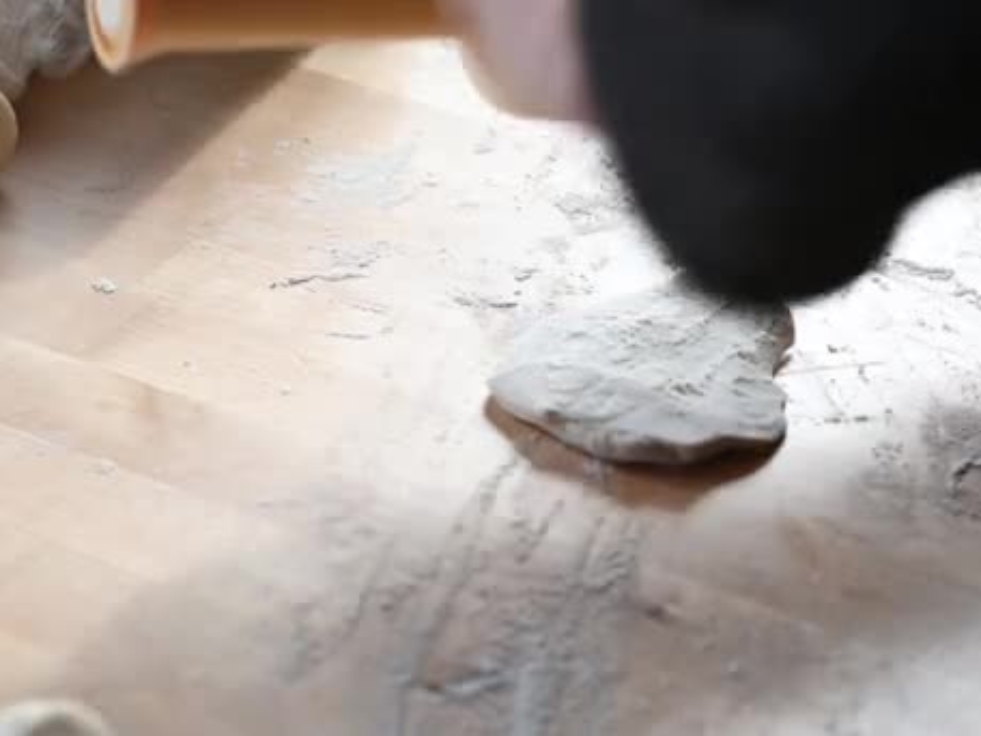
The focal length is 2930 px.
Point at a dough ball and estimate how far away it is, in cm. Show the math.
Pixel: (652, 377)
Edge pixels: (491, 381), (773, 373)
Apparent size = √((773 - 491)² + (381 - 373)²) = 282 px
Actual size ≈ 12.5 cm
Distance = focal length · actual size / apparent size = 2930 · 12.5 / 282 = 129.9 cm
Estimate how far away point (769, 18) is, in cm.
101.4
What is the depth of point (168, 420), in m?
1.295
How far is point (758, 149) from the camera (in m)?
1.023
